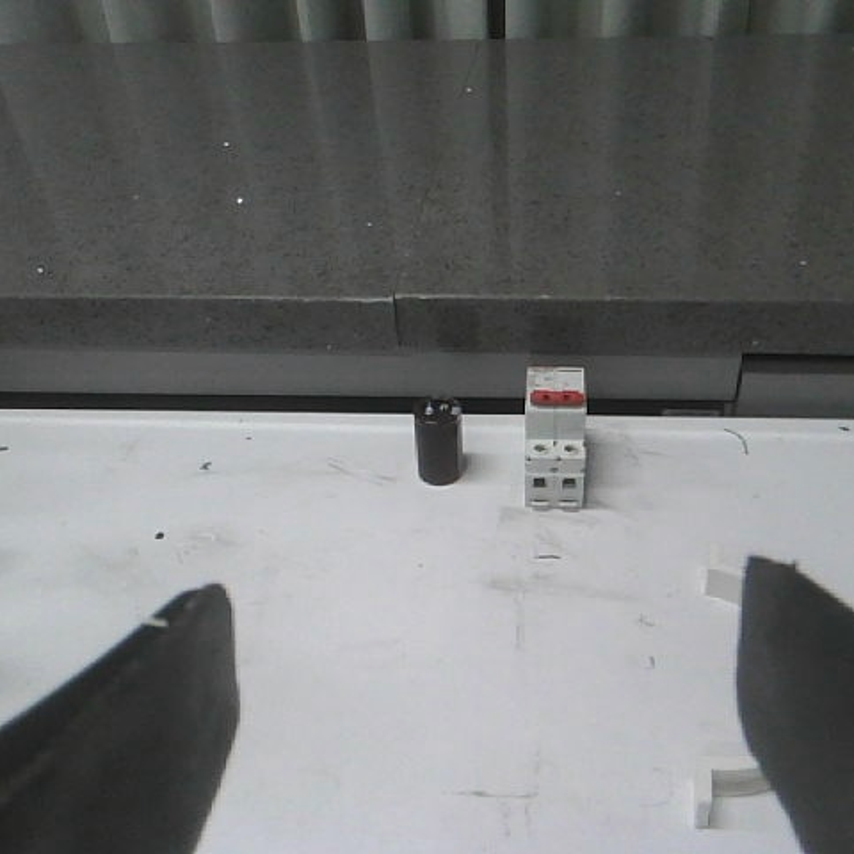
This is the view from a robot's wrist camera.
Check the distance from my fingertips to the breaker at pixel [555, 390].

39.5 centimetres

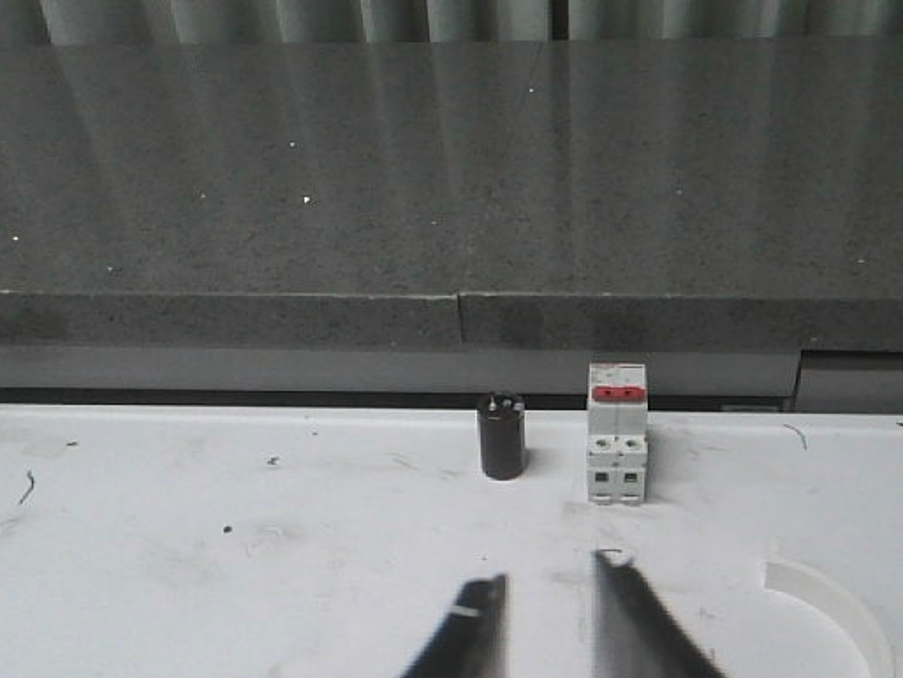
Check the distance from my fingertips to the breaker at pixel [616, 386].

39.8 centimetres

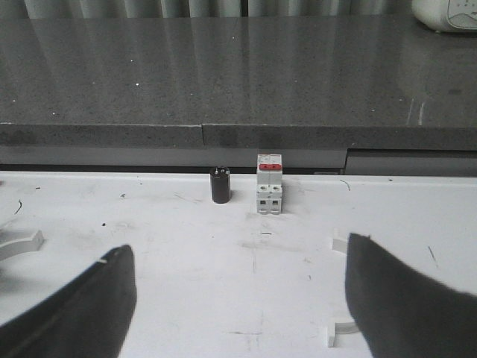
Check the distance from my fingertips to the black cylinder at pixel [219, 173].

41.4 centimetres

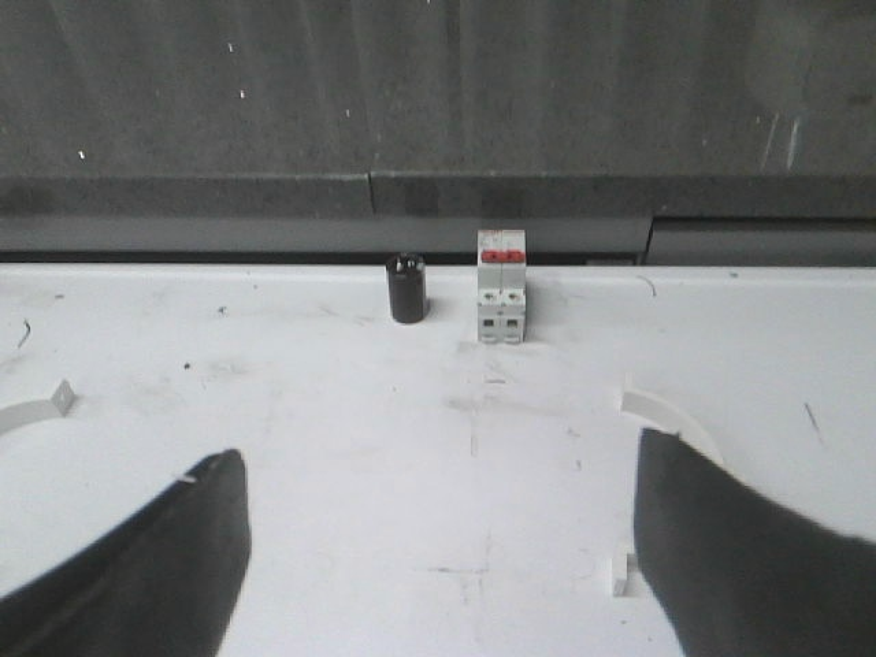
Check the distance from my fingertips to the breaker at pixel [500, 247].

38.3 centimetres

